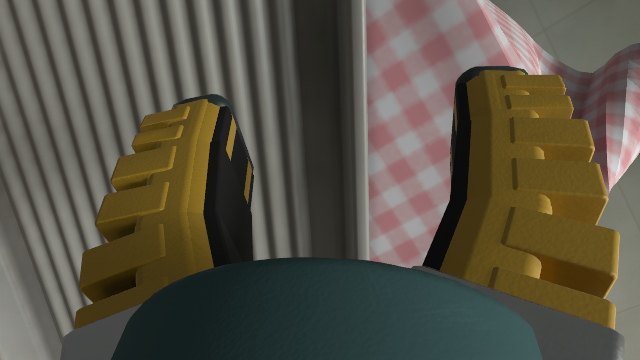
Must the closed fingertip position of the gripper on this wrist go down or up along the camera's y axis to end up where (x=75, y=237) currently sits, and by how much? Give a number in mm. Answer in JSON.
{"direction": "down", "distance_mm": 54}

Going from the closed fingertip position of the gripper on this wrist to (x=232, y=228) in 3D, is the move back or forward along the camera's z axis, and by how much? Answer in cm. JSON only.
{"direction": "back", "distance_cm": 2.3}

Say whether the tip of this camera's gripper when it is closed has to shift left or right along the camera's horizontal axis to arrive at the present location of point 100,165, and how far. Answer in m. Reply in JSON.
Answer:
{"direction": "left", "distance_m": 0.160}

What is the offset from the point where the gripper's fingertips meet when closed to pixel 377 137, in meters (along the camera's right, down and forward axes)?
(0.030, -0.017, 0.137)

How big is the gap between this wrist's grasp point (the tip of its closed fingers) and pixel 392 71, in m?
0.138

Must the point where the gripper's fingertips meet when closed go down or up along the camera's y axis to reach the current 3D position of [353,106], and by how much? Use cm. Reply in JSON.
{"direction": "up", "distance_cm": 3.0}

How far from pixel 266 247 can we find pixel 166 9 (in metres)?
0.166

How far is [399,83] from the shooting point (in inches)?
9.51

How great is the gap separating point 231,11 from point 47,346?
0.330 m

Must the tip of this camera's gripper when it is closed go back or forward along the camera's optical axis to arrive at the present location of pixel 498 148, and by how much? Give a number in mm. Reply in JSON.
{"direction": "back", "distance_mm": 36}

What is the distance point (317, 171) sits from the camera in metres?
0.265

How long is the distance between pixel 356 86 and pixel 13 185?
26.0cm

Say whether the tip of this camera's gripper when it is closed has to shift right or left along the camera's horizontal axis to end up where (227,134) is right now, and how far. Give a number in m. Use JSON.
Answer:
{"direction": "left", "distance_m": 0.032}

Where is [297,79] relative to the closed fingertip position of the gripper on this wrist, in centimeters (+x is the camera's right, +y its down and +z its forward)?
(-2.0, -5.1, 12.7)

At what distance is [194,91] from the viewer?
0.834 ft

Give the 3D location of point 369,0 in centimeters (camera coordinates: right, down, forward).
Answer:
(2.8, -10.1, 22.7)

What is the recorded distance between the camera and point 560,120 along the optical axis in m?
0.084

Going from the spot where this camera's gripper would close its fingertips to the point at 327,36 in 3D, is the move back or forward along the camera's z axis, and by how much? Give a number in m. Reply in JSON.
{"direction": "forward", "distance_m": 0.116}

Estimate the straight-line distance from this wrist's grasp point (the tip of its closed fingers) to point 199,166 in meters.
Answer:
0.042

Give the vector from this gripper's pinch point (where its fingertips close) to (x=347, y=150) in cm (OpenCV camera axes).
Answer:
(1.0, -0.8, 12.3)
